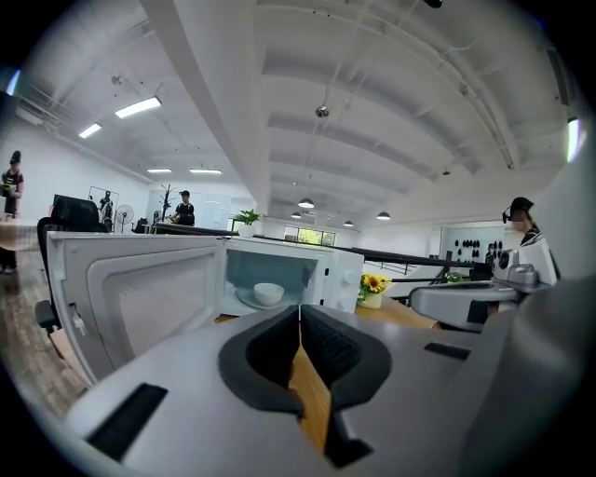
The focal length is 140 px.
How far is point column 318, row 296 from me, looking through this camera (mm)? approx. 431 mm
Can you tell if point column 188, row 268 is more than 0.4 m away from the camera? nope
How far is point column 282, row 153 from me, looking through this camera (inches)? approx. 149.5 in
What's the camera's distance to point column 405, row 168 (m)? approx. 3.344 m
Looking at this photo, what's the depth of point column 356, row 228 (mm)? approx. 6169 mm
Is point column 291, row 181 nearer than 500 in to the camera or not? yep
